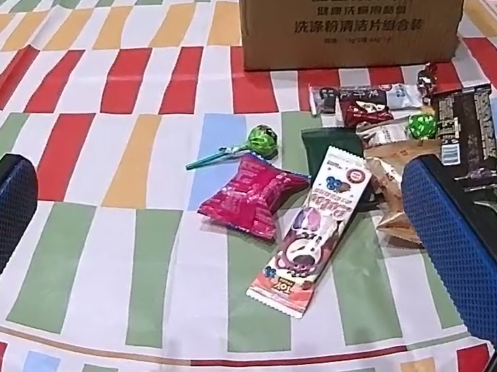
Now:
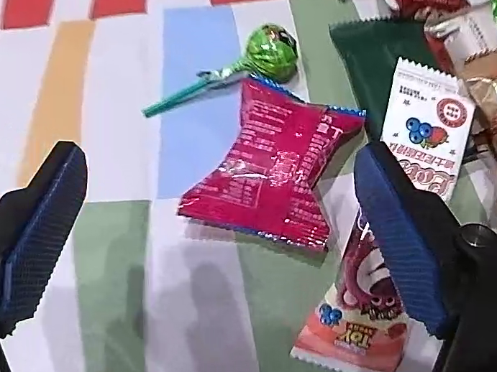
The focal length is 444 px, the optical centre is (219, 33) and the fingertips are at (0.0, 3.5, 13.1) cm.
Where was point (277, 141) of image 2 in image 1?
[253, 180]
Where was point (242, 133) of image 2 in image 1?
[236, 175]
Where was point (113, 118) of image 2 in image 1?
[167, 168]
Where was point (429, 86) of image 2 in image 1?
[345, 162]
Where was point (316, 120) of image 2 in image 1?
[277, 173]
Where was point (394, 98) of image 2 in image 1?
[323, 166]
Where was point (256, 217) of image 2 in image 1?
[237, 218]
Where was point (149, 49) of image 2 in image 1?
[193, 134]
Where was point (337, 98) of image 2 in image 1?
[298, 168]
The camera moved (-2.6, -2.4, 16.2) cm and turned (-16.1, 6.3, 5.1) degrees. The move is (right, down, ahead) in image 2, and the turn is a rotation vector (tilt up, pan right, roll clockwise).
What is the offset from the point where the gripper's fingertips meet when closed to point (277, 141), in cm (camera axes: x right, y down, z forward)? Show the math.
Match in image 1: (253, 180)
Lens distortion: too large to triangulate
Depth by eye: about 15.9 cm
Right of the camera: about 2.2 cm
Down from the camera: about 4.0 cm
Offset = (right, down, depth) - fingertips = (2.2, 4.0, 15.9) - (0.0, 3.5, 13.1) = (2.2, 0.5, 2.8) cm
Would closing now pinch that exact spot? no
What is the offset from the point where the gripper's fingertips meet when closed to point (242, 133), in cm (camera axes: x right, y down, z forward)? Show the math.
Match in image 1: (236, 175)
Lens distortion: too large to triangulate
Depth by eye: about 16.4 cm
Right of the camera = (x - centre x) * depth / focal length = (242 - 219) * 16.4 / 444 = 0.8 cm
Down from the camera = (y - centre y) * depth / focal length = (133 - 33) * 16.4 / 444 = 3.7 cm
Offset = (right, down, depth) - fingertips = (0.8, 3.7, 16.4) - (0.0, 3.5, 13.1) = (0.8, 0.2, 3.3) cm
Would closing now pinch that exact spot? no
